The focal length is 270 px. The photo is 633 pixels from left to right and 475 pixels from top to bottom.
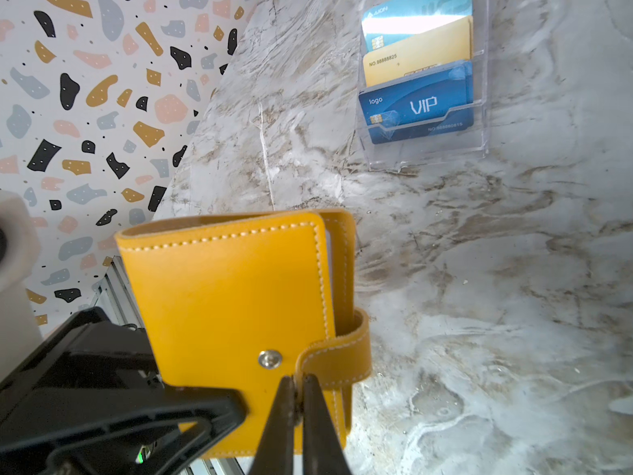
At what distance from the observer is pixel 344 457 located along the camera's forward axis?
6.2 cm

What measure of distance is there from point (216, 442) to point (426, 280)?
18.9 cm

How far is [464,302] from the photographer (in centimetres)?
22.0

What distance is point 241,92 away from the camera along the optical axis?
0.461 meters

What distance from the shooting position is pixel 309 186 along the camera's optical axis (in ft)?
1.084

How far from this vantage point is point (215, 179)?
438mm

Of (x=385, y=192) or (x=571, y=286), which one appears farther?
(x=385, y=192)

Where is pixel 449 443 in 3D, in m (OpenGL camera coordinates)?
(0.093, -0.136, -0.201)

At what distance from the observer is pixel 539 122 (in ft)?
0.740

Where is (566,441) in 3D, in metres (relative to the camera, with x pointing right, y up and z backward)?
(0.149, -0.115, -0.176)

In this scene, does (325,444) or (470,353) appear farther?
(470,353)

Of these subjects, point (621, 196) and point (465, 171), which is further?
point (465, 171)

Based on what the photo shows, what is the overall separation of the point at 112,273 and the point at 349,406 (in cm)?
61.2

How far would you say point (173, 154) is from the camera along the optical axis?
567mm

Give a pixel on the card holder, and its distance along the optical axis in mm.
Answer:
(226,297), 92 mm

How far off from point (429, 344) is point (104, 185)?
0.597 m

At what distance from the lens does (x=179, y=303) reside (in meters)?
0.093

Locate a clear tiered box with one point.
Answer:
(428,155)

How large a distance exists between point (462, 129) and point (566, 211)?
9.6 centimetres
